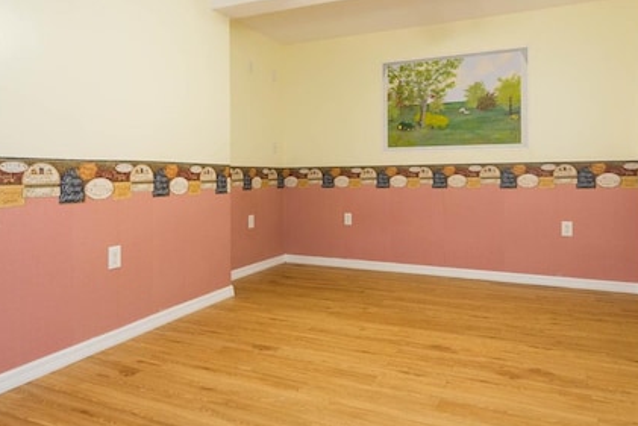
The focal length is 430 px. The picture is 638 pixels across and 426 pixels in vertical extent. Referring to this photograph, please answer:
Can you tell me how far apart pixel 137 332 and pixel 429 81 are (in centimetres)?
311

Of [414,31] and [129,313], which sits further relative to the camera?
[414,31]

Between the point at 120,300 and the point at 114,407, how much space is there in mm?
804

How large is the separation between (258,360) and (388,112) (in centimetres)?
269

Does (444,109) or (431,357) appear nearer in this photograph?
(431,357)

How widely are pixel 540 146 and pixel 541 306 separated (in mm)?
1373

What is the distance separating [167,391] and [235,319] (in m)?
0.95

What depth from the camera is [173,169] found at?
2.85 m

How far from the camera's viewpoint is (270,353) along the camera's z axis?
2.37 meters

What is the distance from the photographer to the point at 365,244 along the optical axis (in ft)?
14.1

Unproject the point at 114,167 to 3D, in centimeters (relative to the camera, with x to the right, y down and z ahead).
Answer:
(-116, -27, 245)

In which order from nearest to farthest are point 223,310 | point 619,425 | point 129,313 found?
point 619,425 → point 129,313 → point 223,310

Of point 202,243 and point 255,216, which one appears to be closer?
point 202,243

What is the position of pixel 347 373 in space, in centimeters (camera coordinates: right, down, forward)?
(14, 76, 213)

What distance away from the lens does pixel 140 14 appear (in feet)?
8.28

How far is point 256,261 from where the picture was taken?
14.0 feet

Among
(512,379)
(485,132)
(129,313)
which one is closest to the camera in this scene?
(512,379)

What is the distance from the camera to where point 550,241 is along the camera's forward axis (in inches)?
140

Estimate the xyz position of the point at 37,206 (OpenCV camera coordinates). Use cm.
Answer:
(-134, -4, 209)

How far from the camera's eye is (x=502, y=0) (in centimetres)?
321

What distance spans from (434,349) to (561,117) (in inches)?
92.9

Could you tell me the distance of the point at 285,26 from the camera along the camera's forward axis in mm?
3884

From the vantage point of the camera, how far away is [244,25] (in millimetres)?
3863
